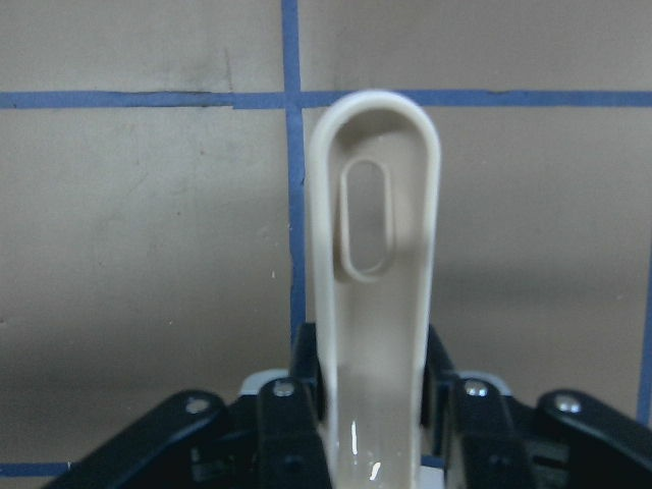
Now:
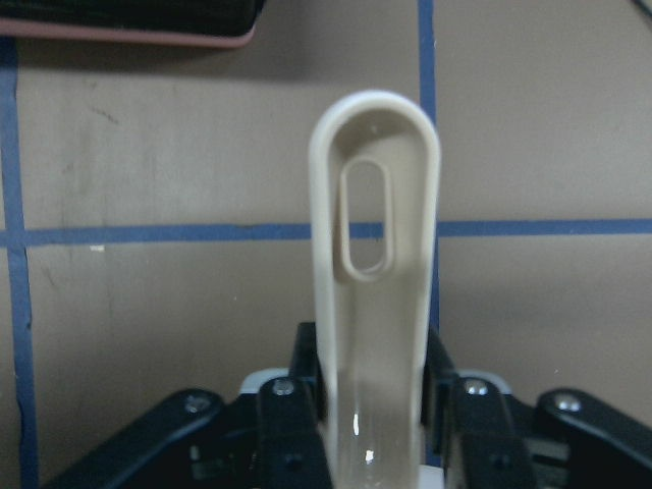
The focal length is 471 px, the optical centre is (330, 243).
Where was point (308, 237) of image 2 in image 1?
[556, 103]
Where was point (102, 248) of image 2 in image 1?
hidden
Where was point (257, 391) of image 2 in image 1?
on the gripper
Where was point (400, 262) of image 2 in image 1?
moved
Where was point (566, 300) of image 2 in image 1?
out of view
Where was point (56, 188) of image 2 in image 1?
[329, 53]
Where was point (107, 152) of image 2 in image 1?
[374, 18]
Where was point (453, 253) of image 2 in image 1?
out of view
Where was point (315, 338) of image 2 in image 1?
on the gripper
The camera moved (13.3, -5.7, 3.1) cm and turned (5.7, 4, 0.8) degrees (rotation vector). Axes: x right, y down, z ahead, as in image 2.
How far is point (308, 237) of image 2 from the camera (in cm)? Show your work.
Match in image 1: (556, 103)
Lens distortion: small
Without the rotation = (556, 103) rotated by (-5.7, -4, -0.8) degrees = (510, 153)
Shift in x = 510 - 308 = 202 px
Pixels from centre = 510 - 330 = 180 px
Depth = (focal length * move right - pixels from centre * move ahead) / shift = (471 * 13.3 - 180 * 3.1) / 202 = (6264.3 - 558) / 202 = 5706.3 / 202 = 28.2 cm
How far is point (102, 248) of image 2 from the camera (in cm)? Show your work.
Match in image 1: hidden, so can't triangulate
Depth by eye ≈ 26.9 cm
